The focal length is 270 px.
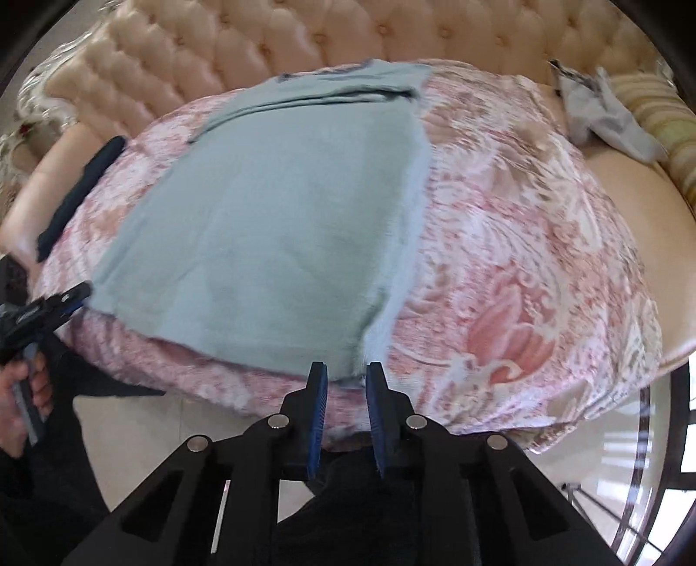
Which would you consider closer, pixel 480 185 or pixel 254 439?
pixel 254 439

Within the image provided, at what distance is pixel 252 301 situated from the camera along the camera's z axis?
6.26 inches

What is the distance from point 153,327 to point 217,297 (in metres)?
0.066

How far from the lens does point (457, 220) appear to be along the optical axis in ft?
0.552

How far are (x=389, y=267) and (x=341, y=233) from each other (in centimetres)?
3.7

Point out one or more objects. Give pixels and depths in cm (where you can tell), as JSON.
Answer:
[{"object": "crumpled grey garment", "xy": [600, 109]}, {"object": "striped pillow", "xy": [665, 117]}, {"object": "tufted beige headboard", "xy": [260, 44]}, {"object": "bedspread", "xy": [522, 261], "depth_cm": 14.5}]

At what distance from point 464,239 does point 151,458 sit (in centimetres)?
114.6

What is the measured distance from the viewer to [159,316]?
0.555 feet

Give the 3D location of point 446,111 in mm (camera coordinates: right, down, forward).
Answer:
(105, -192, 213)

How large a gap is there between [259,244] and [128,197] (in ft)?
0.952

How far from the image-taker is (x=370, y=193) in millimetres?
169

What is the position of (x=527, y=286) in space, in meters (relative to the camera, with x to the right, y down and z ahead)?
(0.112, -0.007, 0.138)

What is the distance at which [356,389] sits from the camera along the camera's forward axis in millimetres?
139

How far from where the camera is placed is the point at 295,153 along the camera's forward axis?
0.649 ft

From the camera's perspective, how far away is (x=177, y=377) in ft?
0.558

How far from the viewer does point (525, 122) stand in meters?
0.201

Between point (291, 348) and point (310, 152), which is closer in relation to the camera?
point (291, 348)
